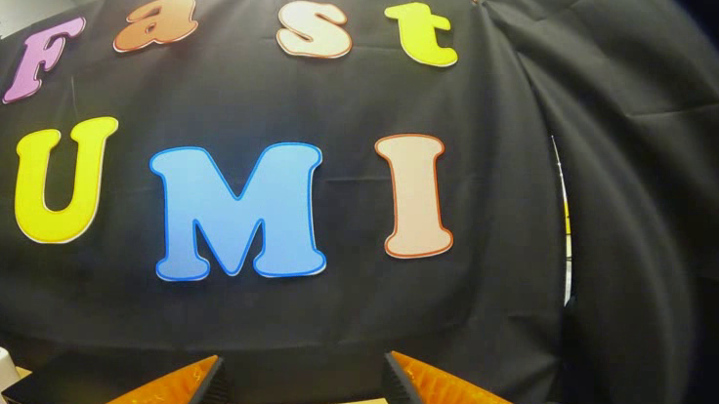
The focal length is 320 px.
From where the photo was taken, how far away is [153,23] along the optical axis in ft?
1.792

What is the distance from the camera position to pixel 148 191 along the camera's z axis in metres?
0.506

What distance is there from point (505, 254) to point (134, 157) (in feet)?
2.797

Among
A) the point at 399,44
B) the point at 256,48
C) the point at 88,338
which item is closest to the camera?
the point at 88,338

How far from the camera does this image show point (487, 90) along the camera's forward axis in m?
0.752

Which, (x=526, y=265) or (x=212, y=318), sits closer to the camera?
(x=212, y=318)

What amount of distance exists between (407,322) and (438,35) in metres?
0.860

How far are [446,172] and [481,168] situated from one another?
0.097m

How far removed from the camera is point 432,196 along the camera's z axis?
0.673 meters

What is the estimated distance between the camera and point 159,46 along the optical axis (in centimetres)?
54.6

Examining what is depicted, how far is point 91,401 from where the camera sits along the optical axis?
14.37 inches

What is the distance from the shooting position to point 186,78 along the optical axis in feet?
1.829

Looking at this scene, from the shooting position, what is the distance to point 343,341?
1.885 feet

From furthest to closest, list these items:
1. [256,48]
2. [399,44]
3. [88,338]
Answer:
[399,44], [256,48], [88,338]

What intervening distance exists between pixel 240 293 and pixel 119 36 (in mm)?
800

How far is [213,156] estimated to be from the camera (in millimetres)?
556

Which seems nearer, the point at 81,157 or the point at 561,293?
the point at 81,157

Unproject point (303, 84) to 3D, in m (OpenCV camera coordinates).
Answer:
(-0.112, -0.296, 0.635)

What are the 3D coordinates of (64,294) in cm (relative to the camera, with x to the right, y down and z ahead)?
(-61.3, 21.1, 40.6)

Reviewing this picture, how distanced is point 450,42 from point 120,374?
1.279 m

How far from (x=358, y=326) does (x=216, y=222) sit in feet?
1.213

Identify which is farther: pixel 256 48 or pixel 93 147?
pixel 256 48

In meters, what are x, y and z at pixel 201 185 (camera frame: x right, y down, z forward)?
(-0.300, -0.040, 0.543)
